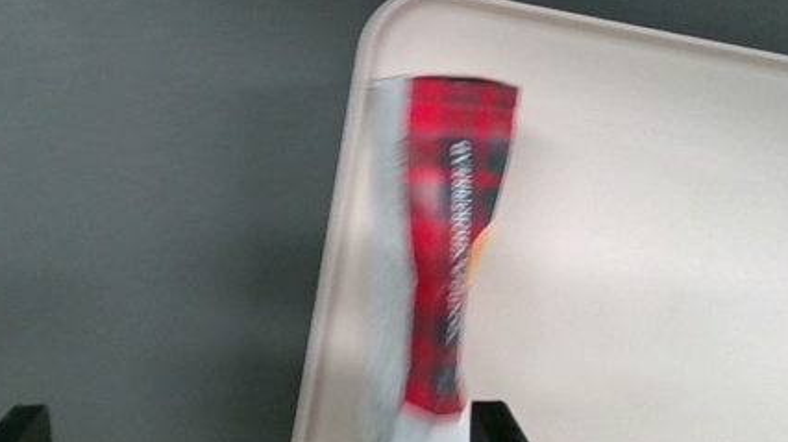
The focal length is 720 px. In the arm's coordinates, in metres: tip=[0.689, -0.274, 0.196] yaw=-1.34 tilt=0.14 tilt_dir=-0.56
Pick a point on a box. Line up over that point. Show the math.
Box: pixel (452, 261)
Spot straight below the gripper: (244, 258)
Gap right in the image ~ 0.069 m
Gap up in the image ~ 0.018 m
Image right, in the arm's axes = (cos(yaw), sin(yaw)) = (cos(-1.34), sin(-1.34)) = (0.229, -0.973)
Image up, in the arm's axes = (-sin(yaw), cos(yaw)) = (0.973, 0.229)
Move = gap right * image right + gap up * image up = 0.069 * (0.229, -0.973) + 0.018 * (0.973, 0.229) = (0.033, -0.063) m
Target = tip + move = (0.689, -0.274) + (0.033, -0.063) = (0.722, -0.337) m
Length of the move = sqrt(0.033**2 + (-0.063)**2) = 0.071 m
Lined up before the move (within 0.02 m)? 0.071 >= 0.02, so no
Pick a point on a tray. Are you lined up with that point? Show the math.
Tray: pixel (690, 317)
Spot straight below the gripper: (244, 258)
Gap right in the image ~ 0.233 m
Gap up in the image ~ -0.038 m
Image right, in the arm's axes = (cos(yaw), sin(yaw)) = (cos(-1.34), sin(-1.34)) = (0.229, -0.973)
Image up, in the arm's axes = (-sin(yaw), cos(yaw)) = (0.973, 0.229)
Move = gap right * image right + gap up * image up = 0.233 * (0.229, -0.973) + (-0.038) * (0.973, 0.229) = (0.016, -0.235) m
Target = tip + move = (0.689, -0.274) + (0.016, -0.235) = (0.705, -0.509) m
Length of the move = sqrt(0.016**2 + (-0.235)**2) = 0.236 m
Lined up (within 0.02 m)? 0.236 >= 0.02, so no
